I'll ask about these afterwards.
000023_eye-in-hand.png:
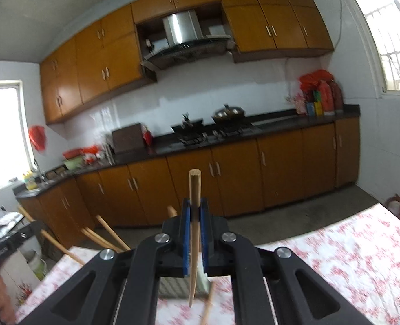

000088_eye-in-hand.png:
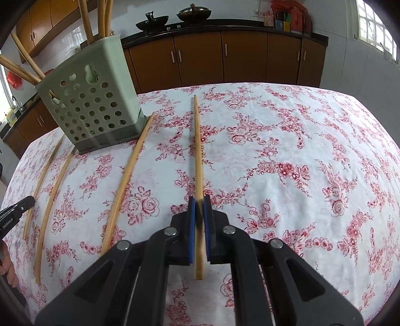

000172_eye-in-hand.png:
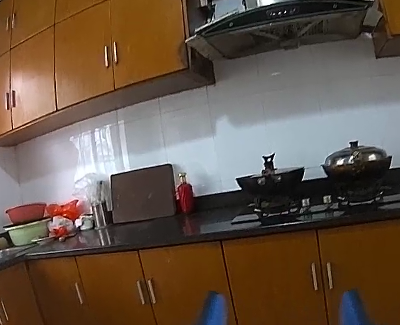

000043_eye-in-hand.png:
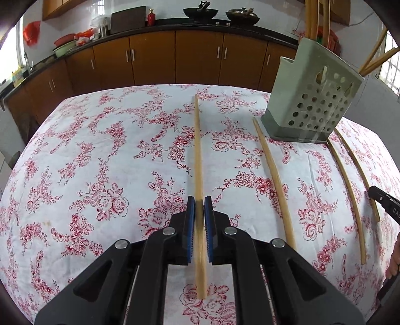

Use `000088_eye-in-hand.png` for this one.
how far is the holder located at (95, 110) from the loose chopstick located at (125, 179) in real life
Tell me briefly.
I get 0.10 m.
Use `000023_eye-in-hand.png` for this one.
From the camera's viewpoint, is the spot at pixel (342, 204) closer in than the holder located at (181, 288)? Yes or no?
No.
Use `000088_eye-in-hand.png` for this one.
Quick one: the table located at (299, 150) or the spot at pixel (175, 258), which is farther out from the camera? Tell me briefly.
Looks like the table located at (299, 150).
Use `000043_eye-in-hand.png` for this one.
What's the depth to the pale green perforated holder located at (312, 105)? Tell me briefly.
The depth is 0.14 m.
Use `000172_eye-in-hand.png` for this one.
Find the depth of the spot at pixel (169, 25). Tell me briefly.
Looks like 1.61 m.
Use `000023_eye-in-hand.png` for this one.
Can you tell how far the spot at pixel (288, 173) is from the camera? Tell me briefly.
Maybe 1.36 m.
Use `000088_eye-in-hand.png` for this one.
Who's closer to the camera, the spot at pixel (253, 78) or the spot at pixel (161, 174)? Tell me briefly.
Going with the spot at pixel (161, 174).
